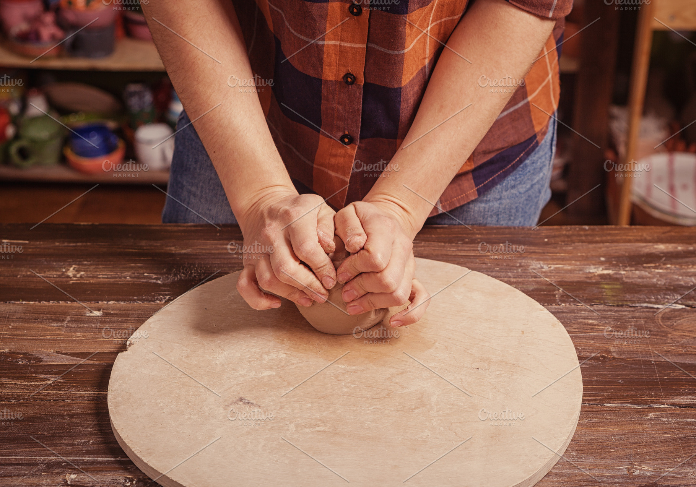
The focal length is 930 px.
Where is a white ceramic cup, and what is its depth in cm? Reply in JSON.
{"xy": [154, 145], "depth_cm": 197.8}
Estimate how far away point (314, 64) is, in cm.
120.0
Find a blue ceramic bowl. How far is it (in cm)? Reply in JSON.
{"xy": [93, 140], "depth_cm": 199.2}
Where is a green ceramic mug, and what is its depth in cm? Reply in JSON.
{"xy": [38, 143], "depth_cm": 202.2}
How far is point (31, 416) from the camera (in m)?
1.088
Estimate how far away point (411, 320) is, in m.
1.130
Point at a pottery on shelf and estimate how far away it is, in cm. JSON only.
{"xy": [96, 161], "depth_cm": 203.1}
